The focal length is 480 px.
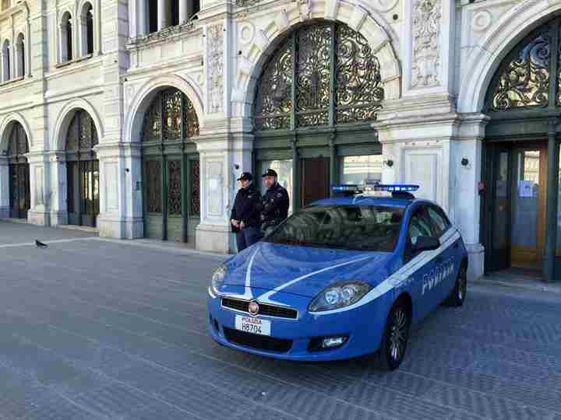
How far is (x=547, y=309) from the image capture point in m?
6.70

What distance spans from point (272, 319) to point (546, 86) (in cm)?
661

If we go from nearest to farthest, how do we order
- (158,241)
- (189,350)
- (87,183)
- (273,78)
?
(189,350) → (273,78) → (158,241) → (87,183)

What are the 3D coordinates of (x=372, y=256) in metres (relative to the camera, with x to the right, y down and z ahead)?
(0.90, 0.45, 4.68)

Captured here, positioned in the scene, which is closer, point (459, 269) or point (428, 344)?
point (428, 344)

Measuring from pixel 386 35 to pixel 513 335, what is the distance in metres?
6.22

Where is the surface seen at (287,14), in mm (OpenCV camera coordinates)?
(149, -4406, 10820)

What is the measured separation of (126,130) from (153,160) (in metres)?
1.25

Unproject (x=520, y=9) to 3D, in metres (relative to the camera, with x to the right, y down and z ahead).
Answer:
(3.94, -3.28, 7.88)

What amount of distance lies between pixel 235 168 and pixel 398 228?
7259mm

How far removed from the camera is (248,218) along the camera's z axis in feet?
28.1

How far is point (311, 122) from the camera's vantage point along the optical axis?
1090 centimetres

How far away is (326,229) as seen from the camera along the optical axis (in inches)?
214

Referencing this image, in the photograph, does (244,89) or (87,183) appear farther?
(87,183)

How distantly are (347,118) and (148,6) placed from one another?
8.12 m

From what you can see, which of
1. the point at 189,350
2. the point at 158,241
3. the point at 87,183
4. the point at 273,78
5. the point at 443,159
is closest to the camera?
the point at 189,350

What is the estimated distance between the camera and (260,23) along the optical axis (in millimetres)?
11297

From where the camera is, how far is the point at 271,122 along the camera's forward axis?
38.3ft

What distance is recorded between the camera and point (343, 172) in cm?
1064

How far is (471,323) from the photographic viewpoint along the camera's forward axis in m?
5.97

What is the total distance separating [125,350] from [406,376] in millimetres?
2845

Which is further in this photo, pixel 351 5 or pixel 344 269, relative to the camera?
pixel 351 5

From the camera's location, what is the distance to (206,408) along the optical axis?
3754 millimetres
